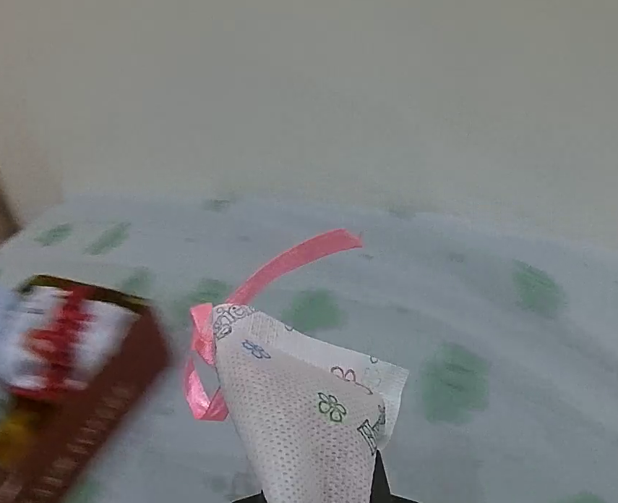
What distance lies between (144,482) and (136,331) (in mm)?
105

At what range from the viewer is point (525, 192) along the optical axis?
0.36 metres

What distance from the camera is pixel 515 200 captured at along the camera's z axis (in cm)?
37.2

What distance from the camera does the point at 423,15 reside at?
323mm

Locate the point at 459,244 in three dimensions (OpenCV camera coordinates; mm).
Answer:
(131, -10, 380)

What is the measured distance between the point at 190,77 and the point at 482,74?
11.60 inches

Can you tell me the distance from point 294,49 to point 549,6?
22.4 cm

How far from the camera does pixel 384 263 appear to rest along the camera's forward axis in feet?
1.23

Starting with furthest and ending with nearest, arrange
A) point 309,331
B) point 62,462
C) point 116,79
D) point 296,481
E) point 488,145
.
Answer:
point 116,79 → point 488,145 → point 309,331 → point 62,462 → point 296,481

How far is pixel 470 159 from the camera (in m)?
0.37

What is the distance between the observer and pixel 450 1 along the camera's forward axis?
30.6 centimetres

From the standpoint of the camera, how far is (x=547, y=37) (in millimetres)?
285

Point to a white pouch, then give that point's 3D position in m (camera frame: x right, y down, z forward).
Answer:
(321, 437), at (0.003, 0.042, 0.095)

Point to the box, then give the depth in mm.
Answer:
(61, 459), 225 mm

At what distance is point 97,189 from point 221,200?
0.25 metres

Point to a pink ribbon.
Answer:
[280,264]

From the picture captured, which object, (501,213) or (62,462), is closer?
(62,462)

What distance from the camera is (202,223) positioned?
19.29 inches

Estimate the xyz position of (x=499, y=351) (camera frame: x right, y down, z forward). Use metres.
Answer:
(0.128, 0.063, 0.276)

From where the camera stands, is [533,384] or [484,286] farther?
[484,286]
